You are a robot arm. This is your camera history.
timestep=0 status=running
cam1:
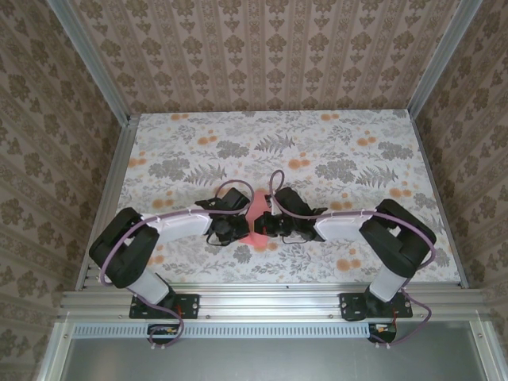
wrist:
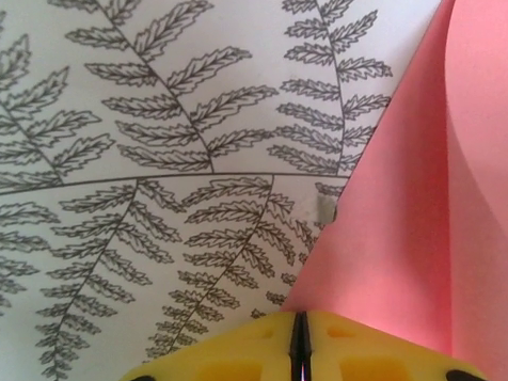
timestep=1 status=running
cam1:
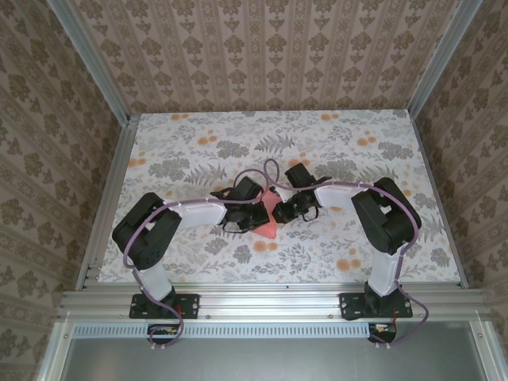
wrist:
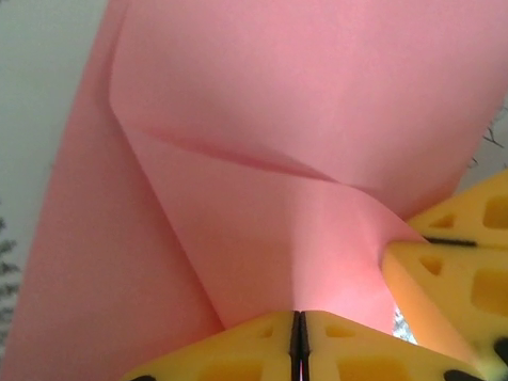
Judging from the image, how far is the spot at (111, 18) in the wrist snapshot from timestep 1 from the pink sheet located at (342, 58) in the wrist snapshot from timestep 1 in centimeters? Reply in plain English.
The direct distance between the spot at (111, 18) in the wrist snapshot from timestep 1 and the pink sheet located at (342, 58) in the wrist snapshot from timestep 1 works out to 4.4 cm.
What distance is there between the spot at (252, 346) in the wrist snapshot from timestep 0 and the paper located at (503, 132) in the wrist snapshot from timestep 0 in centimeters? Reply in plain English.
The distance of the spot at (252, 346) in the wrist snapshot from timestep 0 from the paper located at (503, 132) in the wrist snapshot from timestep 0 is about 7.0 cm.
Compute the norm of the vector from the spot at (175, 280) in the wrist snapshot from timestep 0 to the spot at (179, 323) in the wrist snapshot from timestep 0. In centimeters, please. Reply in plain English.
The straight-line distance between the spot at (175, 280) in the wrist snapshot from timestep 0 and the spot at (179, 323) in the wrist snapshot from timestep 0 is 1.0 cm.
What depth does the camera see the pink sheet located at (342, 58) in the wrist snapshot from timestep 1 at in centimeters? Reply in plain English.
Seen from the camera, the pink sheet located at (342, 58) in the wrist snapshot from timestep 1 lies at a depth of 8.3 cm.
